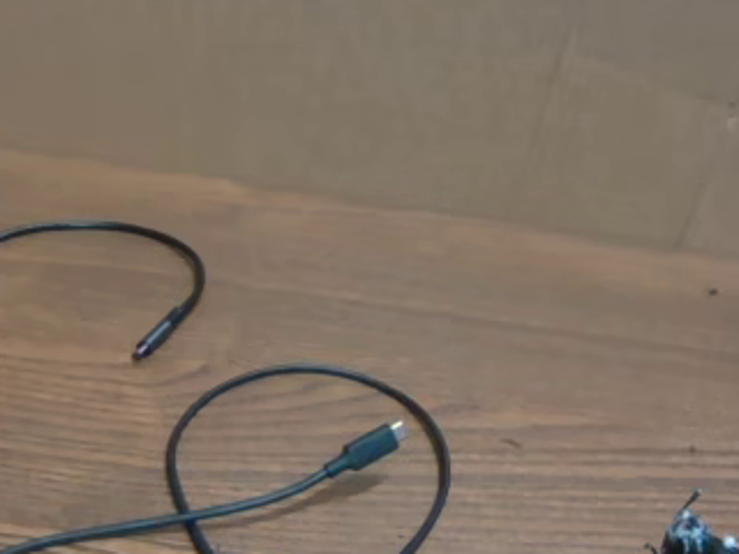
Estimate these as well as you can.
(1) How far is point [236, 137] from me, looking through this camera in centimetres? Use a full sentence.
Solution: Seen from the camera, point [236, 137] lies at a depth of 60.6 centimeters.
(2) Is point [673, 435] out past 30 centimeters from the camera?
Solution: Yes
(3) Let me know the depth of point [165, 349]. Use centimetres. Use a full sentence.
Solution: The camera is separated from point [165, 349] by 40.2 centimeters.
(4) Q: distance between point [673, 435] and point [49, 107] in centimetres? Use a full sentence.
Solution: The distance of point [673, 435] from point [49, 107] is about 50.7 centimeters.
